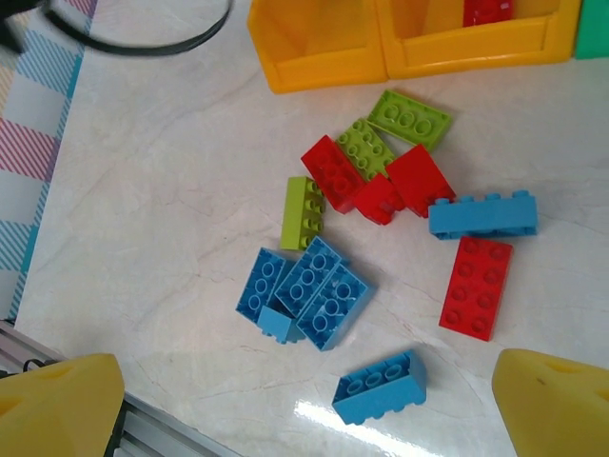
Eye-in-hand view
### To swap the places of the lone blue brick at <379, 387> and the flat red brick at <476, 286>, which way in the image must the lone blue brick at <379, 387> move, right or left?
right

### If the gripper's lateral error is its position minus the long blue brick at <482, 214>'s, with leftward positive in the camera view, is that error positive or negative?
positive

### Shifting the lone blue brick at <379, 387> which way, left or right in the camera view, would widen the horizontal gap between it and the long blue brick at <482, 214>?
left

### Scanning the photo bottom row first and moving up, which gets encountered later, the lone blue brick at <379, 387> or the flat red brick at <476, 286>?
the flat red brick

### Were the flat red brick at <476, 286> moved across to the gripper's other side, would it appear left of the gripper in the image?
yes

